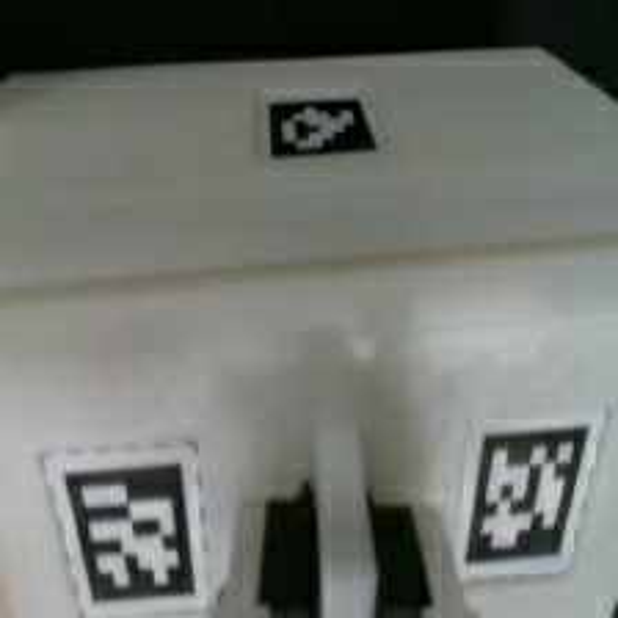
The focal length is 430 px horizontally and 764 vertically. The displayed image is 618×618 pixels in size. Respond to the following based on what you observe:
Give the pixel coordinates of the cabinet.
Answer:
[304,277]

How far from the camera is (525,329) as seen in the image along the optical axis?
0.262 ft

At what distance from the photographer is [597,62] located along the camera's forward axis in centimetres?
13.7

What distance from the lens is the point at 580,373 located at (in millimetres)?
84
